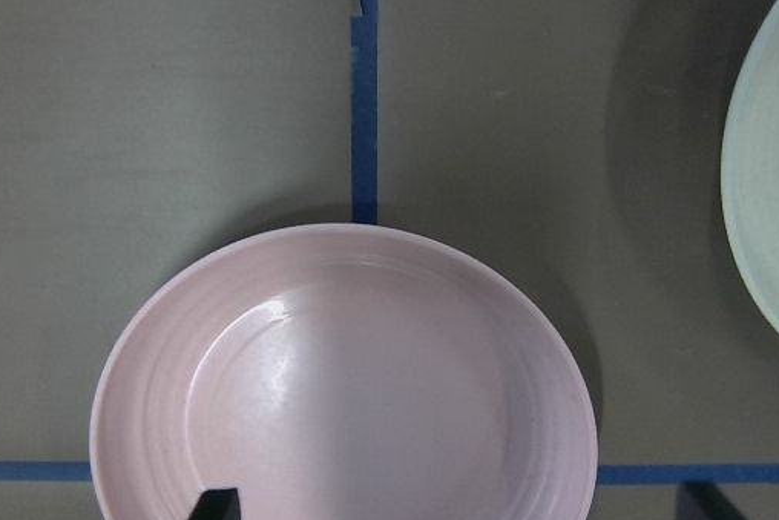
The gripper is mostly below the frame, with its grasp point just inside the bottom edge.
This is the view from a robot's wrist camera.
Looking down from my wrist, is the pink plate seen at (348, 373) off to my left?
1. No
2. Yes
2.
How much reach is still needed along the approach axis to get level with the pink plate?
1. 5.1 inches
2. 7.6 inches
1.
